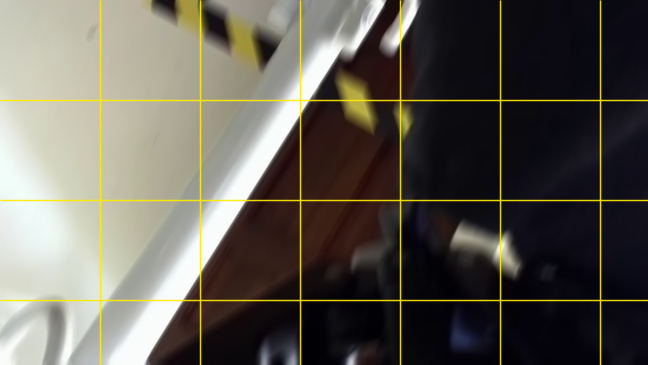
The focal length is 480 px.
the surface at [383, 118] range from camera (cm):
73
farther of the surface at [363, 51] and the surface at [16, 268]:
surface at [363, 51]
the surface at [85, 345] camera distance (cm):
28
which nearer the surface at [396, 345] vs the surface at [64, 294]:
surface at [396, 345]
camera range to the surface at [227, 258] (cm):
168
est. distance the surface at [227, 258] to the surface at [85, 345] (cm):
142
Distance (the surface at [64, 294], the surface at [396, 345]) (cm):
174
